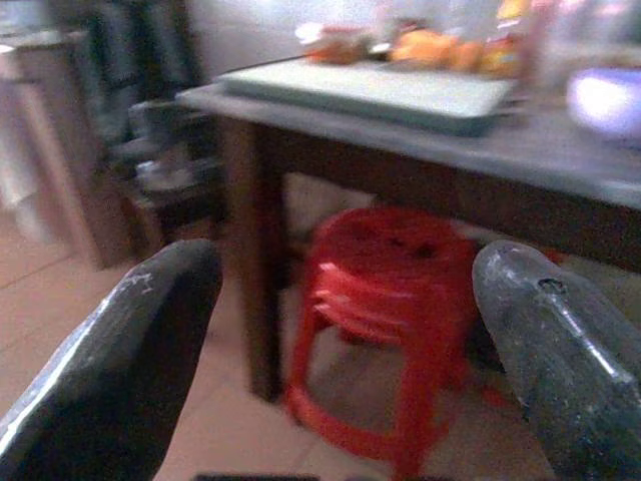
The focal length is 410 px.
What's the depth to the spot at x=600, y=143? A rough figure will do. Reply in plain English.
Answer: The spot at x=600, y=143 appears at a camera distance of 41 centimeters.
How much distance separates the camera from the red stool at x=392, y=291? A rough figure will do. Reply in plain English.
Answer: The distance from the camera to the red stool at x=392, y=291 is 61 centimeters.
depth of the spot at x=426, y=37
A rough figure will do. Reply in plain English.
Answer: The spot at x=426, y=37 appears at a camera distance of 69 centimeters.
Would the spot at x=585, y=358 be more than 10 centimeters from the camera in this shot? Reply YES or NO.
Answer: NO
Which one is more in the foreground, the spot at x=88, y=77 or the spot at x=195, y=332? Reply in plain English.
Answer: Comparing how far the spot at x=88, y=77 and the spot at x=195, y=332 are from the camera, the nearer is the spot at x=195, y=332.
Relative to the camera, is the spot at x=543, y=282 nearer than the spot at x=504, y=141? Reply YES or NO.
Answer: YES
Give an estimate of the distance between the spot at x=600, y=143 and the red stool at x=392, y=291. A rough figure will do. Reply in plain English.
Answer: The red stool at x=392, y=291 lies at a distance from the spot at x=600, y=143 of about 32 centimeters.
